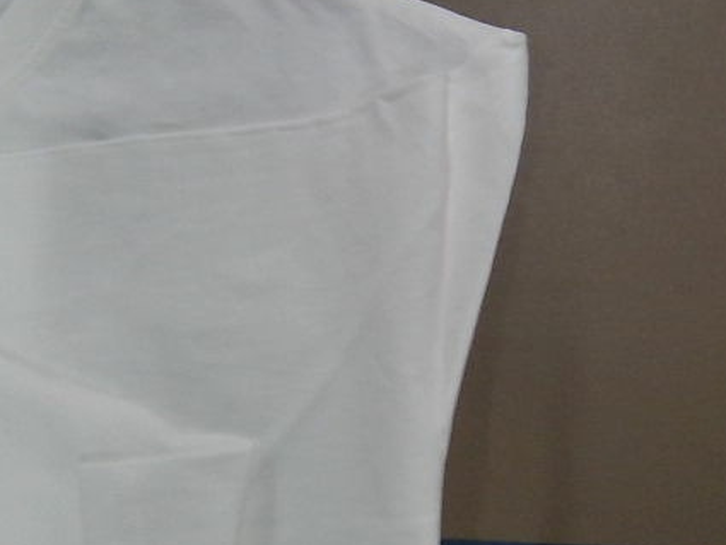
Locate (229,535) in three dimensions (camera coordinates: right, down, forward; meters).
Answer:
(-0.048, 0.095, 0.281)

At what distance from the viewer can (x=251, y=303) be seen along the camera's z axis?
30.0cm

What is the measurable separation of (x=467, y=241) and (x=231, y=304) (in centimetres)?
9.3

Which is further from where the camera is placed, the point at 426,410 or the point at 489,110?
the point at 489,110

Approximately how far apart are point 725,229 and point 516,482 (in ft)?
0.408

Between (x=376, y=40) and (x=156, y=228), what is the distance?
0.115 m

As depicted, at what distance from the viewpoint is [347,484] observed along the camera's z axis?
0.921 ft

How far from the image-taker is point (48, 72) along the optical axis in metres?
0.327

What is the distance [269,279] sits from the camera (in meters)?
0.302

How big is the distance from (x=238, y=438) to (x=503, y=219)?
0.130 m

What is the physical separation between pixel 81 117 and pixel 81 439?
0.128 m

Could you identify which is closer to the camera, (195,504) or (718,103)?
(195,504)

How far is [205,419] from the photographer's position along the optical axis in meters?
0.292

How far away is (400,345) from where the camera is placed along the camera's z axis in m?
0.291

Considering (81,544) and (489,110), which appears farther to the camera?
(489,110)

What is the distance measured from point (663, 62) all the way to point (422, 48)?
0.312 ft

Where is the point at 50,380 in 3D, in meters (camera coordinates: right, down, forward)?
(-0.119, 0.041, 0.299)

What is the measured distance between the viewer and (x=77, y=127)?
0.321m

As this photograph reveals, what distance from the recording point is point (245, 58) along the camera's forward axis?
0.323 meters

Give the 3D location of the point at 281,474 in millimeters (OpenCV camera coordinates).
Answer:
(-30, 73, 285)

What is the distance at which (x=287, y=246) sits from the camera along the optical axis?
0.304 m
